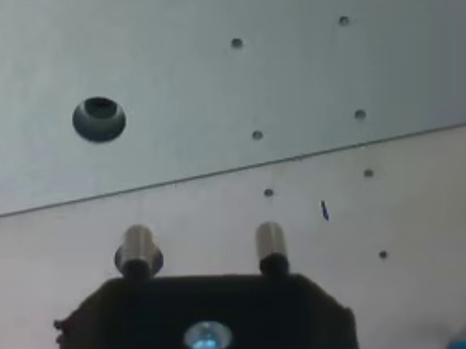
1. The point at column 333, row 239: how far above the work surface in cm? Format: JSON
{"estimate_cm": 0.0}
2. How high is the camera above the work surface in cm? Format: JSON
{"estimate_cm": 34.0}
